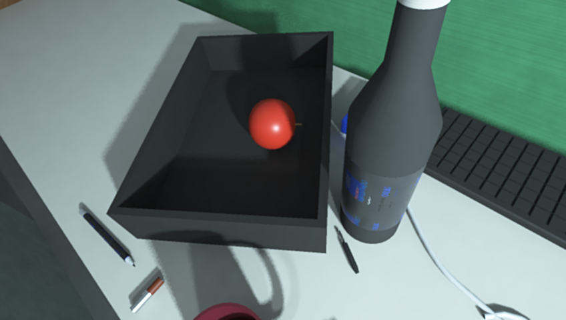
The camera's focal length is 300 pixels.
Operator: I need to know which of the plug at pixel [349, 254] and the point at [231, 177] is farther from the camera.
Robot: point at [231, 177]
Operator: I need to know which of the pen at pixel [106, 237] and the battery at pixel [147, 295] is farther from the camera.
Robot: pen
Operator: I need to know which of the point at [451, 52] and the point at [66, 268] is farther from the camera.
Robot: point at [66, 268]
Operator: I need to know which of the point at [360, 199] and the point at [106, 164] is farther from the camera.
Robot: point at [106, 164]
Operator: I need to know which of the point at [349, 220] and the point at [324, 95] is farther from the camera.
Robot: point at [324, 95]
